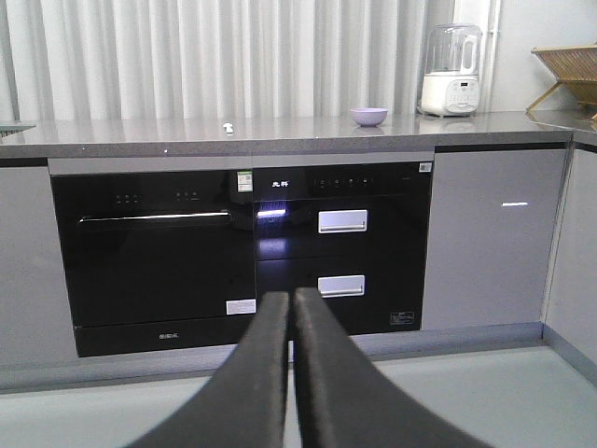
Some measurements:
Operator: How far from the bowl at (370, 116) is the pale pleated curtain at (187, 56), in cm?
Robot: approx. 82 centimetres
Operator: Can you tell me which is farther away, the pale pleated curtain at (187, 56) or the spot at pixel (553, 430)?
Robot: the pale pleated curtain at (187, 56)
Operator: I want to know how far the bowl at (370, 116) is from the camera. Give it in cm.
Robot: approx. 159 centimetres
Operator: How far apart are the white blender at (450, 70) and the spot at pixel (442, 231) in real space, point to point, in cm?
Robot: approx. 75 centimetres
